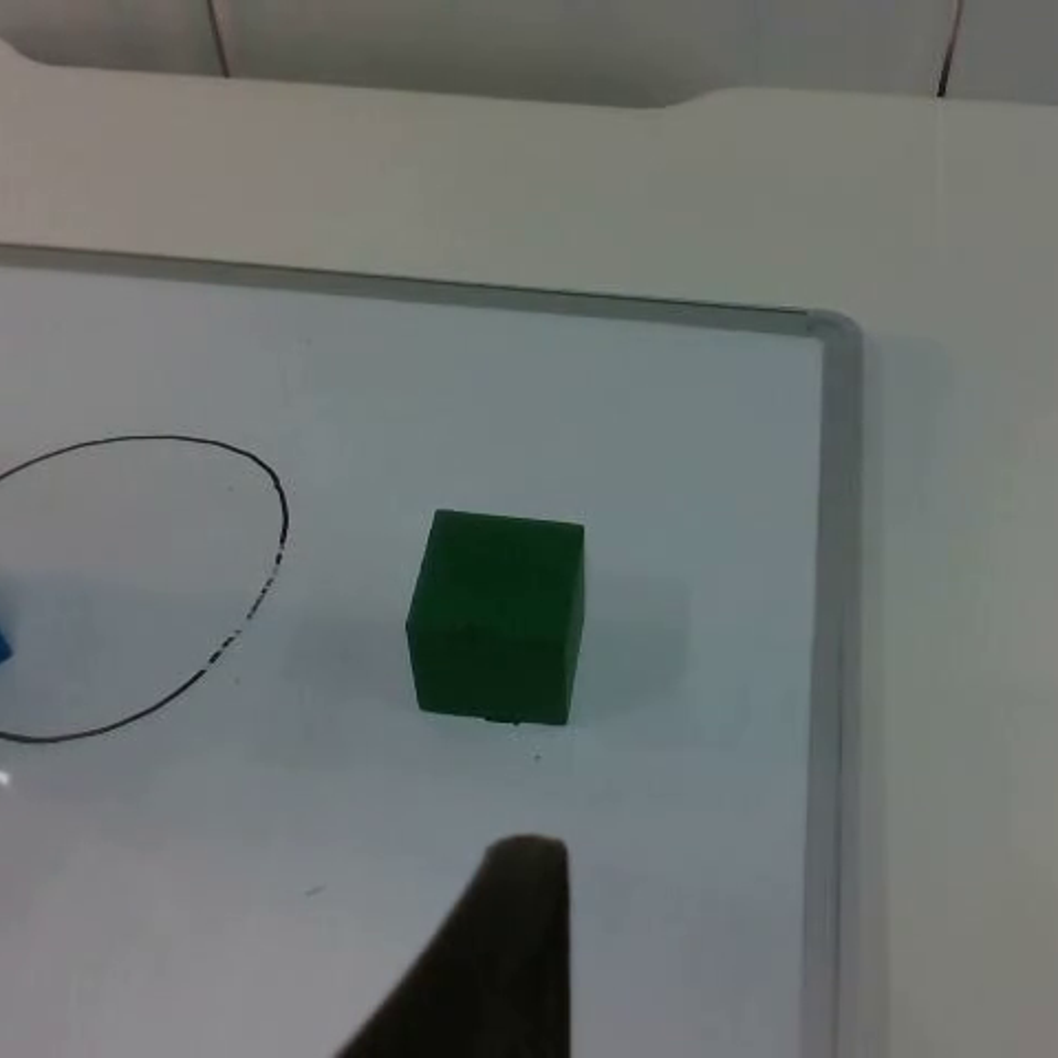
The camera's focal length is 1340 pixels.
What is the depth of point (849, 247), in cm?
62.1
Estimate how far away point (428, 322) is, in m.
0.578
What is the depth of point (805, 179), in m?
0.657
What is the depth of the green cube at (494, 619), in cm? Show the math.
Physical size ≈ 6.7 cm
Edges: (484, 718), (505, 517)
Apparent size = √((505 − 484)² + (718 − 517)²) = 202 px
Distance = focal length × physical size ÷ apparent size = 1340 × 6.7 ÷ 202 = 44.4 cm
